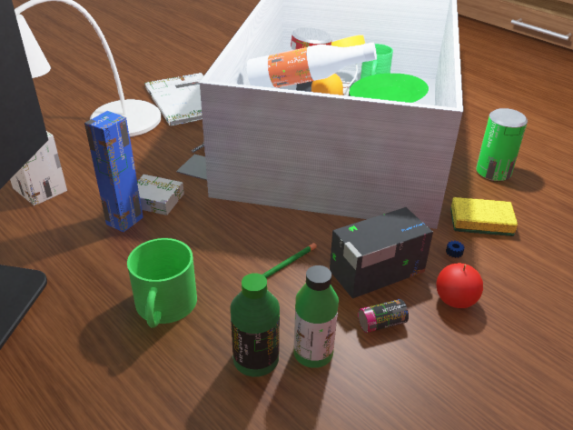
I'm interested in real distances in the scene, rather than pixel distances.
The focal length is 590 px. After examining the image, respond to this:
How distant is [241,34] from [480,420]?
76.0 centimetres

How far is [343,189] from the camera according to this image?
0.989m

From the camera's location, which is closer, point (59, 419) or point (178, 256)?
point (59, 419)

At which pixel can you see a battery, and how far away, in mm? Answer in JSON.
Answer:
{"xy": [383, 315], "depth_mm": 801}

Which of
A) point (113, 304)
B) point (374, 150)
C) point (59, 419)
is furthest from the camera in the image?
point (374, 150)

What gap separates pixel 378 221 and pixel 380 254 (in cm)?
6.4

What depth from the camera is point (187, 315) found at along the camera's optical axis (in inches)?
32.91

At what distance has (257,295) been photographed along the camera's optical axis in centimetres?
68.7

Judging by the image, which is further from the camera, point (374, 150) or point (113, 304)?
point (374, 150)

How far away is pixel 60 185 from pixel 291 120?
1.427 feet

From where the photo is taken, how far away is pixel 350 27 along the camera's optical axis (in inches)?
56.08

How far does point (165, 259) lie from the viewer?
86.4cm

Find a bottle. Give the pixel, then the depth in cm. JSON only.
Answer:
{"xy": [255, 327], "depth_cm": 69.9}

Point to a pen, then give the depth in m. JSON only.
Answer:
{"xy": [290, 260], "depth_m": 0.918}

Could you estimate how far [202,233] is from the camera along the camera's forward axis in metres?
0.980

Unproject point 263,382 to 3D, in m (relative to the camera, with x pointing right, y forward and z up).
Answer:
(-0.029, 0.749, -0.211)

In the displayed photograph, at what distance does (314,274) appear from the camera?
0.702 metres

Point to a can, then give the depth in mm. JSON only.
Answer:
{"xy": [309, 38], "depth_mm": 1210}

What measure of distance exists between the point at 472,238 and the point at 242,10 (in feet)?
3.837

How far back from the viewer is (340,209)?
101.5cm

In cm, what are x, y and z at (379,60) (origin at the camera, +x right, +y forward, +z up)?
(21.0, 134.9, 35.0)
